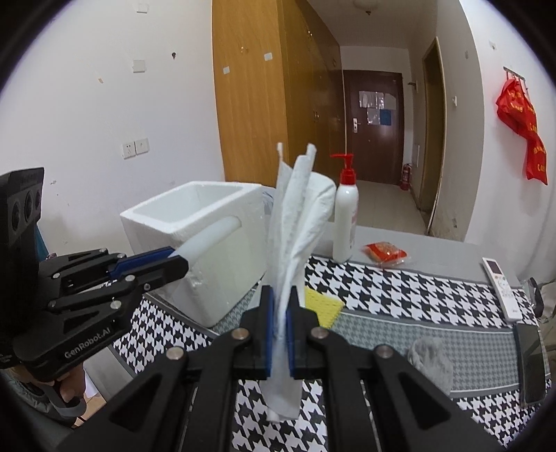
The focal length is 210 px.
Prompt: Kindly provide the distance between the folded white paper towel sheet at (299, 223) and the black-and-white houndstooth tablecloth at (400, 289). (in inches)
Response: About 11.8 inches.

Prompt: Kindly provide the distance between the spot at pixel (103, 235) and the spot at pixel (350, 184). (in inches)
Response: About 46.4 inches.

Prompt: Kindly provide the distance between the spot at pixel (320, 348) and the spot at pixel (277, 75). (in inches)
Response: About 60.1 inches.

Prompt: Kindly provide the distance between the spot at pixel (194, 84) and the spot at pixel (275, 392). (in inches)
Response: About 66.3 inches.

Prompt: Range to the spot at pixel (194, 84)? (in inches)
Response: About 45.0 inches.

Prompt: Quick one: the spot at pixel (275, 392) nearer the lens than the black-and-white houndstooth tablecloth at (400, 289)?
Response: Yep.

